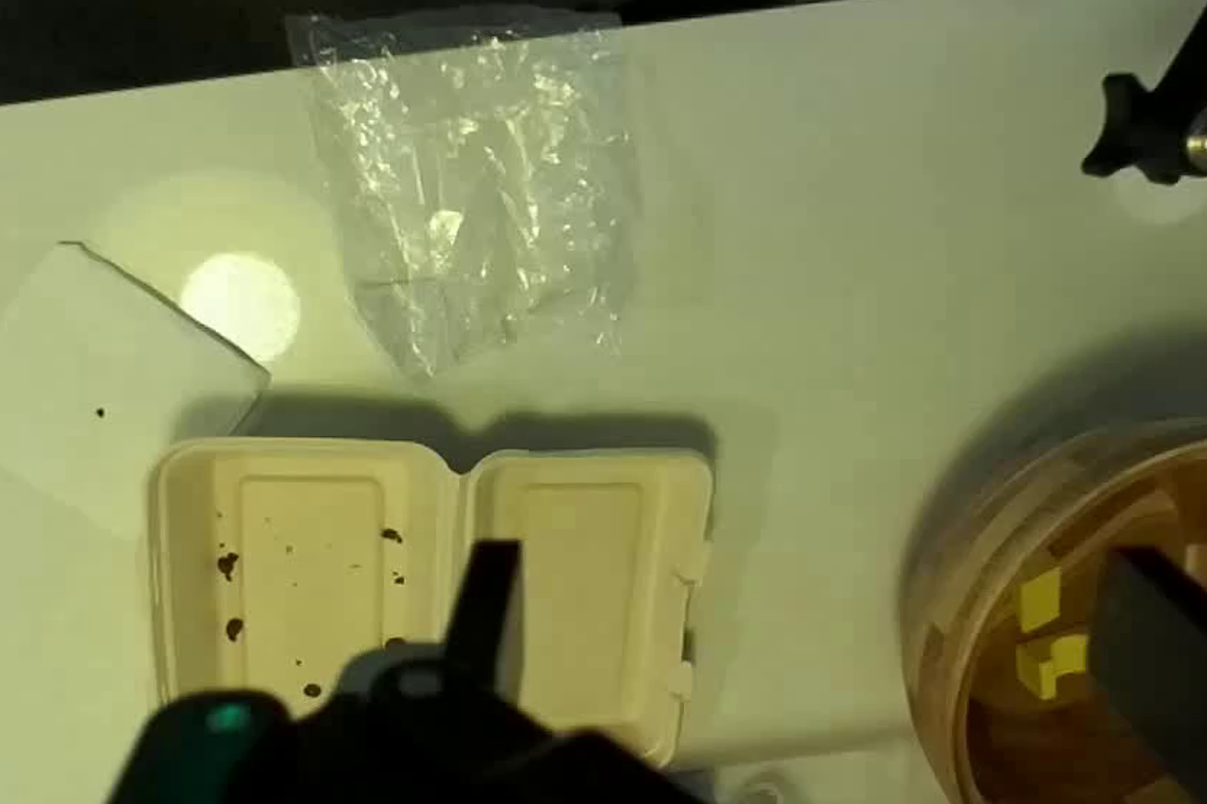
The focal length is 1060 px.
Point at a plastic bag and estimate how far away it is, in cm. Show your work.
Position in the image: (496, 194)
Edge pixels: (460, 12), (494, 347)
Size in pixels = sqrt((494 - 460)^2 + (347 - 12)^2) = 337 px
Physical size ≈ 17.2 cm
Depth = focal length * physical size / size in pixels = 1060 * 17.2 / 337 = 54.1 cm
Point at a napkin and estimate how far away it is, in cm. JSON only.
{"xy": [93, 383], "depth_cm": 55.9}
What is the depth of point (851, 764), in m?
0.751
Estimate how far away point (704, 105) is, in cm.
57.2
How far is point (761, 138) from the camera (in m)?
0.586
